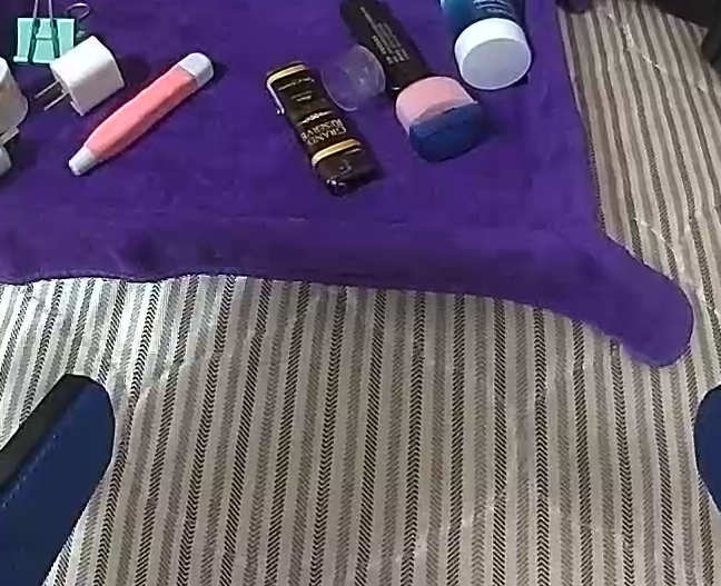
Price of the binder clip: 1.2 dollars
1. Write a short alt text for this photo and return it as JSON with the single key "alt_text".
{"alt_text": "Small everyday items laid out on a purple cloth over a striped fabric, with blue gripper fingers at the lower edges"}
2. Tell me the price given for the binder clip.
The binder clip is priced at 1.2 dollars.
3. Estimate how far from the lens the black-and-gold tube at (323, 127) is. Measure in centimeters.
30.4cm
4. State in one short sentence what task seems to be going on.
A gripper seems to be getting ready to pick up or sort small items on a cloth.
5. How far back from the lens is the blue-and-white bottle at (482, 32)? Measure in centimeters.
29.8cm
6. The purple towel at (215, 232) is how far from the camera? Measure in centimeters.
25.5cm
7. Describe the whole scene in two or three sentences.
A purple cloth lies on a striped, light-coloured fabric and holds several small items, including a white plug, a teal binder clip, a pink stick-shaped object with pale ends and a black-and-gold item. A blue bottle with a white cap and a pink-and-blue object are also on the cloth. Two blue gripper fingers show at the lower left and right edges, with nothing held between them.
